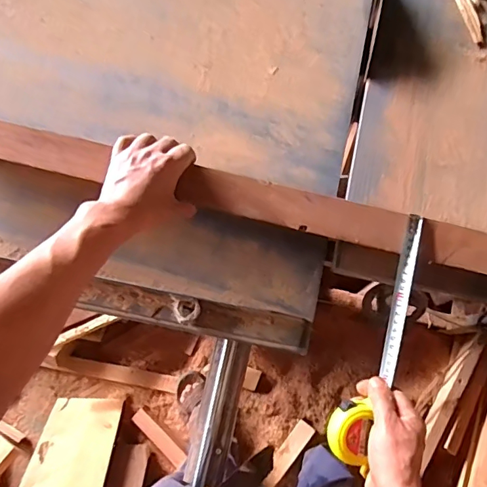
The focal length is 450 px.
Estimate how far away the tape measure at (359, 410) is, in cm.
53.3
